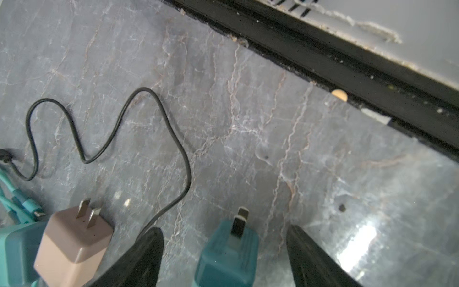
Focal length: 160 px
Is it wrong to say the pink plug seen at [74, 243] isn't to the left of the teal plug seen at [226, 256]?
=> yes
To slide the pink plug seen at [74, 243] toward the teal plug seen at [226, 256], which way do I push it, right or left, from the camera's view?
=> right
